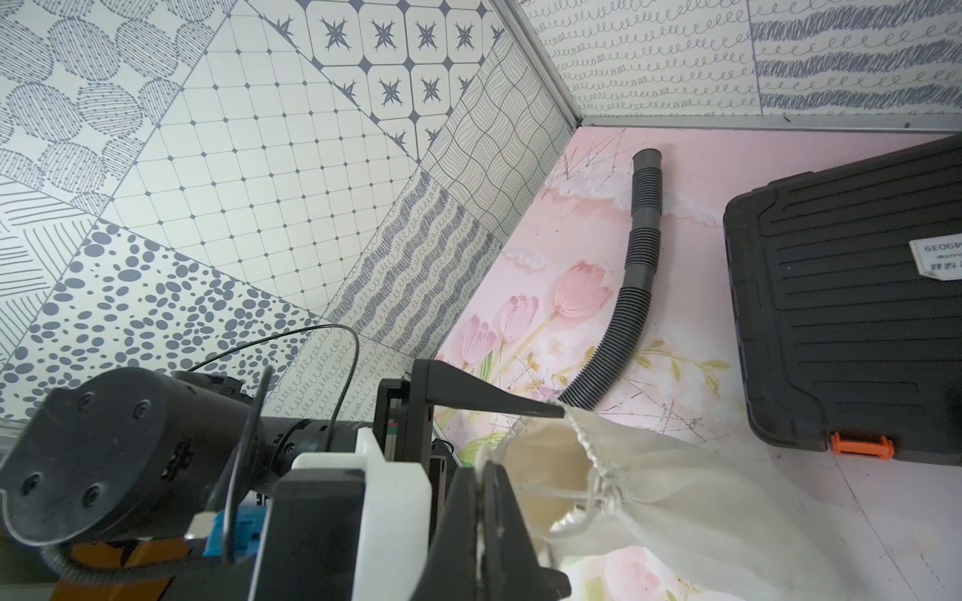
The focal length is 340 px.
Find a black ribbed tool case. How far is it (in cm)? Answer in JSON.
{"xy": [850, 328], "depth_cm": 31.1}
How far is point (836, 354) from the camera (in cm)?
30.9
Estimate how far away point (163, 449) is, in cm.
12.8
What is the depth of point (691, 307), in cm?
47.9
